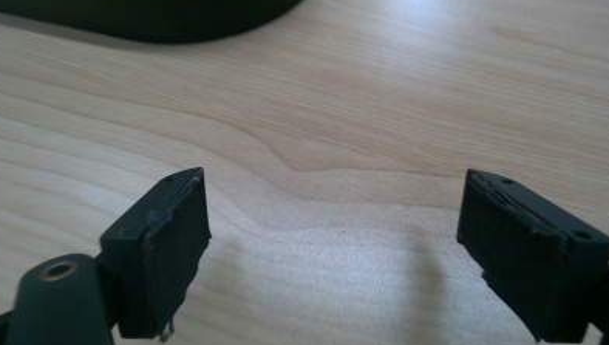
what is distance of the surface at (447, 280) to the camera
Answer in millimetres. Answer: 111 mm
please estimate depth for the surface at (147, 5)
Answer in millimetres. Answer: 142 mm
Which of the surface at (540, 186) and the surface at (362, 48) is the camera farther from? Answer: the surface at (362, 48)
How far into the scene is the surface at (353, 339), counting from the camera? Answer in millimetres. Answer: 102 mm
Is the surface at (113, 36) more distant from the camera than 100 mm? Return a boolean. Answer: true
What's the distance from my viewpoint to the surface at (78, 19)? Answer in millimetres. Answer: 160 mm
